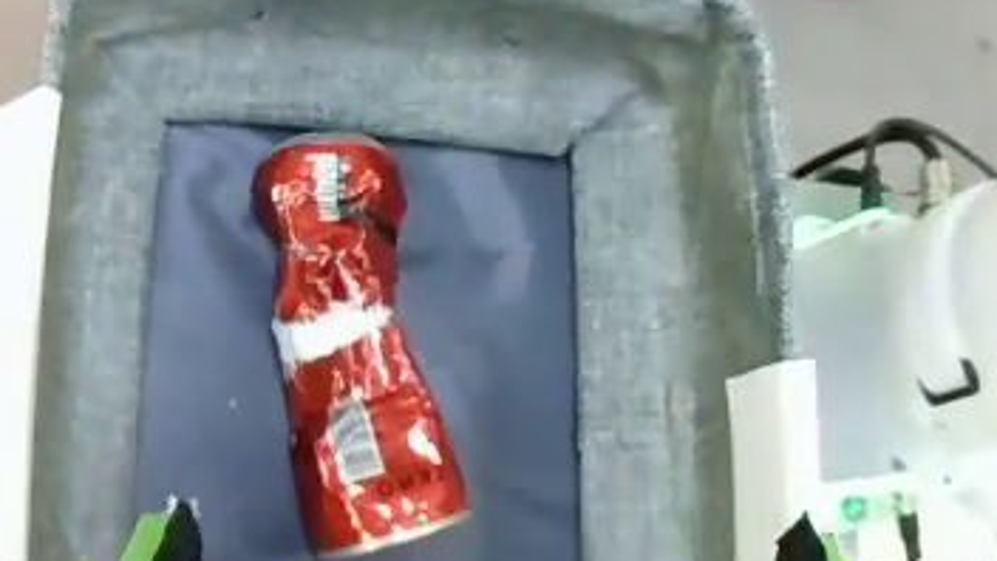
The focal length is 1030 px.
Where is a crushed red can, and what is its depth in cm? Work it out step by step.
Position in the image: (380, 483)
Endpoints: (316, 138), (390, 545)
Apparent size = √((390 − 316)² + (545 − 138)²) = 414 px
True size ≈ 13.1 cm
Depth = focal length × true size ÷ apparent size = 1030 × 13.1 ÷ 414 = 32.6 cm
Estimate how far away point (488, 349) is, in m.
0.376
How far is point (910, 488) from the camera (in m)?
0.498
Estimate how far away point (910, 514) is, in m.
0.541
